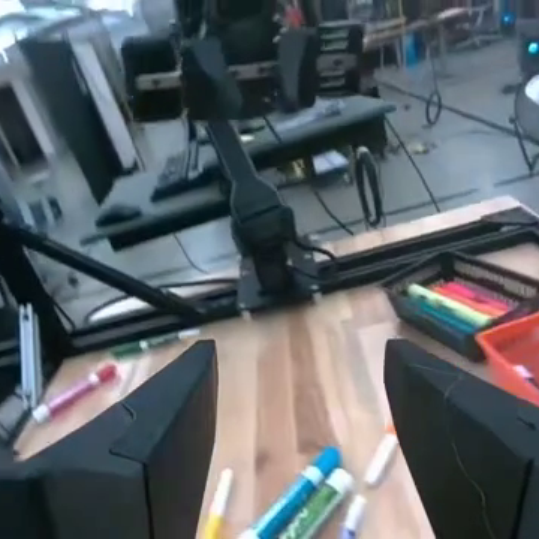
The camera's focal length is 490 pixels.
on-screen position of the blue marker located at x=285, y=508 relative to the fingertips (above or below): below
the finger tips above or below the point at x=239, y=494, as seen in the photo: above
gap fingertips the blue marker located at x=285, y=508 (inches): 13.4
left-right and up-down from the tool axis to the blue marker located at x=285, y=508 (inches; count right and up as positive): 0.6, -10.5
